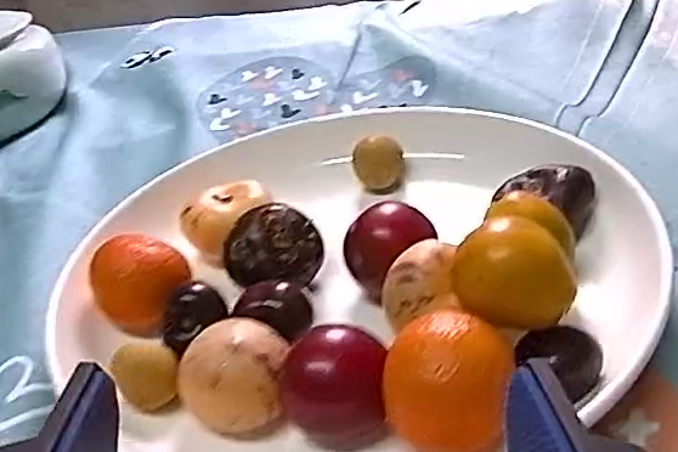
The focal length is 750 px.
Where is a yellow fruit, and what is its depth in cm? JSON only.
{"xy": [512, 271], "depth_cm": 23.4}
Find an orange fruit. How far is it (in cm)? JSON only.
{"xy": [451, 365], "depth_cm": 21.6}
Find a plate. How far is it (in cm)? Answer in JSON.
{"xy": [464, 156], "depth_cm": 38.1}
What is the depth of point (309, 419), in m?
0.237
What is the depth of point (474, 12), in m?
0.576
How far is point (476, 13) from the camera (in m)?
0.571
